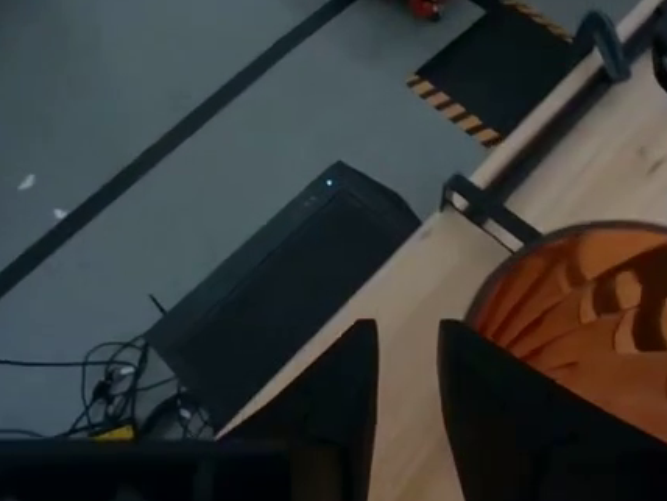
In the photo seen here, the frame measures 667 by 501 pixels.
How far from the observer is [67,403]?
1370mm

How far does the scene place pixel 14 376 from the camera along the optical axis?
1423 millimetres

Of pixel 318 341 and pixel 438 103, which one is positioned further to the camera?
pixel 438 103

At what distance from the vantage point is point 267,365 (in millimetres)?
801

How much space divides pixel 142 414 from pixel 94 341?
0.856 feet

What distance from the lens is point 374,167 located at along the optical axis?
1.516 meters

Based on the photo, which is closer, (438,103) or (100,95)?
(438,103)

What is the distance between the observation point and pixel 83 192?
161.6cm

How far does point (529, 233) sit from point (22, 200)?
1.738 meters

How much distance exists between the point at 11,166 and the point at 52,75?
36.6 centimetres

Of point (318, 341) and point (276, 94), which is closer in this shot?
point (318, 341)

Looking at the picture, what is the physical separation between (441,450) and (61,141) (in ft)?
5.865

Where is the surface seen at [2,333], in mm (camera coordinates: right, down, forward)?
(-931, 234, 1478)

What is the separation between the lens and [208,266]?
146.2 cm

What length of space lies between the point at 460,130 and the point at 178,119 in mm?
903

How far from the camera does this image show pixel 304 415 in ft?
0.213

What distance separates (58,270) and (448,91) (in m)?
1.303

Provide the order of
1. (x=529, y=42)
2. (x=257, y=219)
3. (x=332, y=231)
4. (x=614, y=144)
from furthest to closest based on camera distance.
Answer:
(x=529, y=42), (x=257, y=219), (x=332, y=231), (x=614, y=144)

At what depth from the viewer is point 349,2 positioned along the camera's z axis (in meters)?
1.785

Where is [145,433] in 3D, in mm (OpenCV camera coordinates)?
(-473, 463, 1300)

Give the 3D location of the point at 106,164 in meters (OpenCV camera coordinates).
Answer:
(-0.711, -0.269, 1.645)

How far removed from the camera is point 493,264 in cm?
28.3

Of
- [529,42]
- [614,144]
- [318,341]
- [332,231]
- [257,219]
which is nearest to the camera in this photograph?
[318,341]
